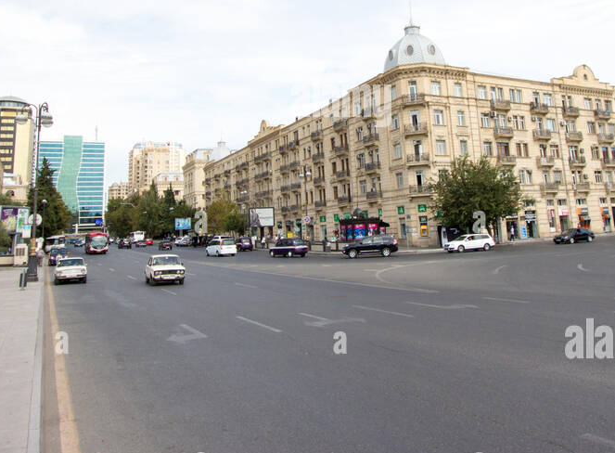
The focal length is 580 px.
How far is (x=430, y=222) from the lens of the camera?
177 feet

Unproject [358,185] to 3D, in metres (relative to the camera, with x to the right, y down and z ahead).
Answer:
(5.72, -4.65, 62.24)

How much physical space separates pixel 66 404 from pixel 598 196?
65.7 m

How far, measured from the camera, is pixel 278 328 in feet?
40.3

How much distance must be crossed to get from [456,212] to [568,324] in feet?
128

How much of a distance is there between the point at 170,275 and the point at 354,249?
2206cm

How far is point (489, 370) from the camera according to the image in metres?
7.73

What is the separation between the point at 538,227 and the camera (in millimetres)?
58551

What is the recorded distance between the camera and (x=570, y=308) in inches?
498

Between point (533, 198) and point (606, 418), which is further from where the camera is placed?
point (533, 198)

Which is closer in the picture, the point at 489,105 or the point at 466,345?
the point at 466,345

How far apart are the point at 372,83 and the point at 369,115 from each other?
11.5 feet

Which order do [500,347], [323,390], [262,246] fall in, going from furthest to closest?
[262,246] → [500,347] → [323,390]

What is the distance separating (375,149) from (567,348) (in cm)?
5147

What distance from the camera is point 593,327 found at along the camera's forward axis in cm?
1015

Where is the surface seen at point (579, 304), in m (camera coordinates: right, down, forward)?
(6.30, 1.74, 13.28)

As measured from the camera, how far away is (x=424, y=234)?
53832mm

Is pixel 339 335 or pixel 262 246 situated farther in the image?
pixel 262 246

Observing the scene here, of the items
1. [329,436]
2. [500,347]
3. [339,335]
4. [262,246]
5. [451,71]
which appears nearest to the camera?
[329,436]

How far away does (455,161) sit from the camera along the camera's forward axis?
1961 inches

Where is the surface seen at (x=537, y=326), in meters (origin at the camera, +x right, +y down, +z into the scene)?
(4.30, 1.81, 10.78)

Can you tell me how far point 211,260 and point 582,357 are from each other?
1682 inches

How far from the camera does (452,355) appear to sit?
873 centimetres
